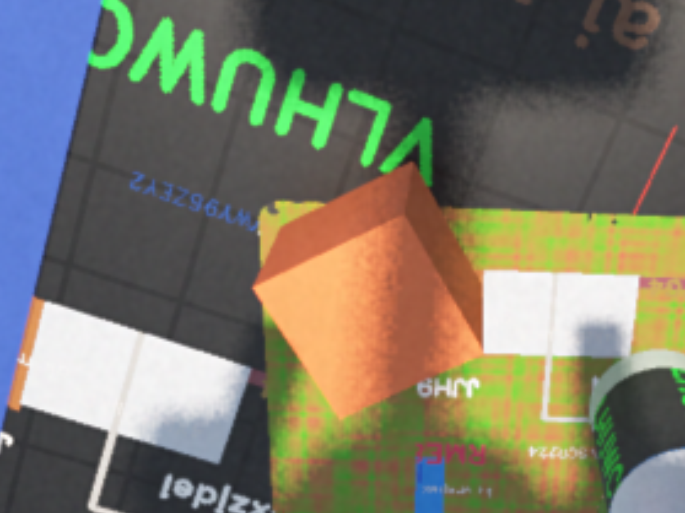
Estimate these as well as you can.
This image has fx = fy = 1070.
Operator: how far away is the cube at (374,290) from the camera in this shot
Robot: 36 cm
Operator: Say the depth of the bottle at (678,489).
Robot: 34 cm
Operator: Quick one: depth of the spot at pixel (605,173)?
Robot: 40 cm
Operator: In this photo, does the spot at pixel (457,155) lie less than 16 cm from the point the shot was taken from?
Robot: nope
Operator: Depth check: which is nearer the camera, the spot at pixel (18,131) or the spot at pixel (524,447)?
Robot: the spot at pixel (524,447)
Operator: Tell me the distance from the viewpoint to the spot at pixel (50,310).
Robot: 44 cm
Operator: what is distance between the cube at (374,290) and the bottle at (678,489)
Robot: 12 cm
